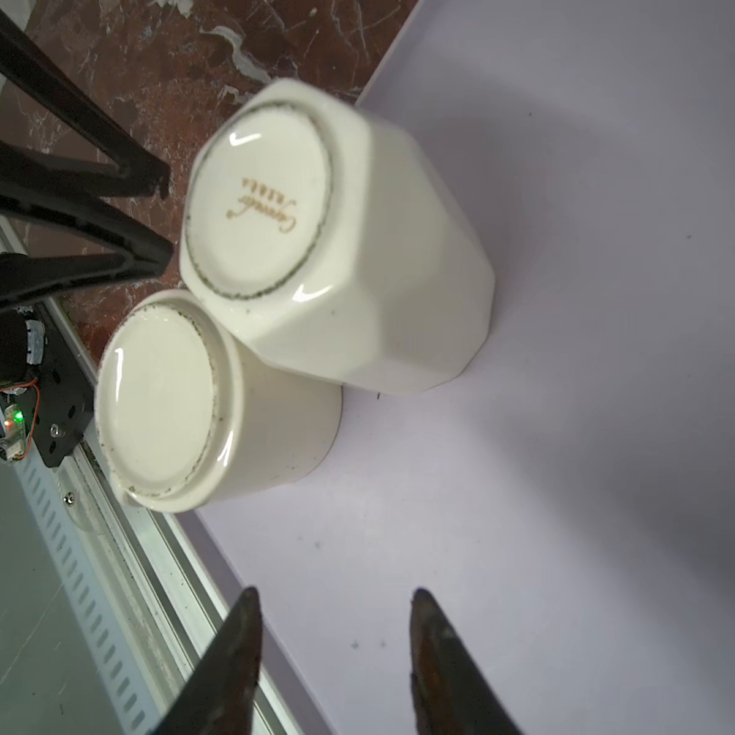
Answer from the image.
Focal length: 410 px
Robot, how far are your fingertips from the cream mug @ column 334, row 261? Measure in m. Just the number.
0.073

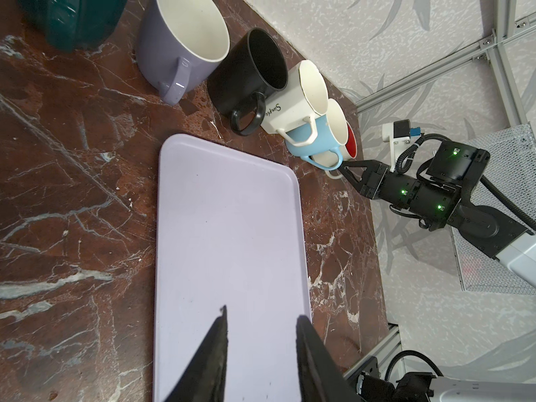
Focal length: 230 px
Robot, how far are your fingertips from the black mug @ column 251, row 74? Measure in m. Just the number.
0.282

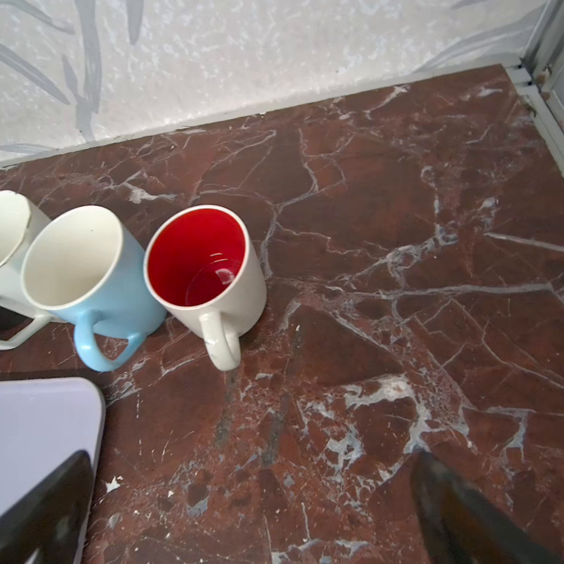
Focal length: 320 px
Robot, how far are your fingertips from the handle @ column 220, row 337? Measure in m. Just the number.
0.131

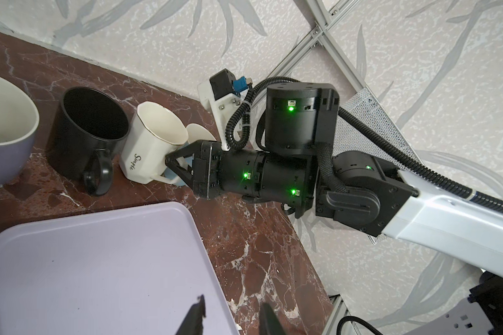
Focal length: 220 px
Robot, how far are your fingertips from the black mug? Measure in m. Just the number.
0.262

